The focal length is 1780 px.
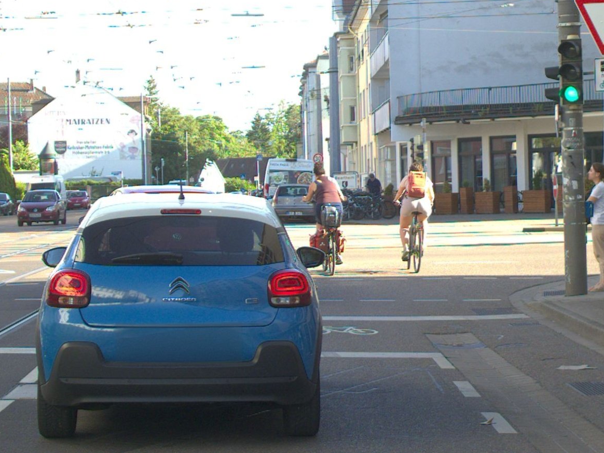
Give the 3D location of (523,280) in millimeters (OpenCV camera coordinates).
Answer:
(3292, 798, 26381)

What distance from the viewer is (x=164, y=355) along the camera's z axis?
10.0 m

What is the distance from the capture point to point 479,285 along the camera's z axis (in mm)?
25345

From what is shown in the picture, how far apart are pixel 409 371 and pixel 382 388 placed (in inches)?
57.4

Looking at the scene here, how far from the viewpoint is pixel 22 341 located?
56.3ft

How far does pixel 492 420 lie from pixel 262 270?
2.39 m

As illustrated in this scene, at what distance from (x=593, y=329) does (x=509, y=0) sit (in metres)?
55.7

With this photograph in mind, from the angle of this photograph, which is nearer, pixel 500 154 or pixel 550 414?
pixel 550 414

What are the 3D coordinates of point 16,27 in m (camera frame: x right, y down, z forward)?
(-6.85, -4.74, 42.79)

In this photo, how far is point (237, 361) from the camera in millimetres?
10024

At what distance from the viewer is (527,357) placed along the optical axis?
16.0 metres

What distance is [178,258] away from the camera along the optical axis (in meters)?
10.1

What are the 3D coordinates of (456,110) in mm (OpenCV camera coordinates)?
(6308, -4706, 72273)

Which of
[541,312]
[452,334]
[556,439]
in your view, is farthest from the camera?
[541,312]

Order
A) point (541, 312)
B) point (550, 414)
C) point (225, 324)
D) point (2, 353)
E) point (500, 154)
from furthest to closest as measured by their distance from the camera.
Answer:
point (500, 154) > point (541, 312) > point (2, 353) > point (550, 414) > point (225, 324)

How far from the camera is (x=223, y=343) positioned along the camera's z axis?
33.1 feet

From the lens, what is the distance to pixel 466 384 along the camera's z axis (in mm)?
13856

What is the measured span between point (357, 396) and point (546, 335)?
214 inches

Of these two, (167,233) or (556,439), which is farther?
(556,439)

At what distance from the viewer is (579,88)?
7244 centimetres

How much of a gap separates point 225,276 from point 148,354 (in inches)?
24.5

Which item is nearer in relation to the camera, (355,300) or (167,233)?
(167,233)

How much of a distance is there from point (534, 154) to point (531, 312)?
1896 inches
